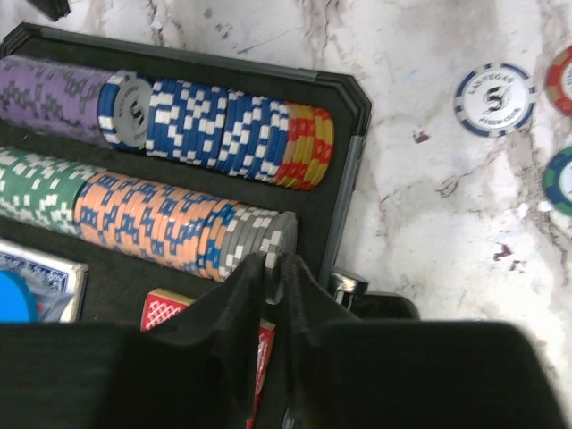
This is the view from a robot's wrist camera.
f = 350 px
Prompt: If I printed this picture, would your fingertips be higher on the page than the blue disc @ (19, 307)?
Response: yes

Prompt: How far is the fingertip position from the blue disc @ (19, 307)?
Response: 5.1 in

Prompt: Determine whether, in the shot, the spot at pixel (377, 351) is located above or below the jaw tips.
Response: below

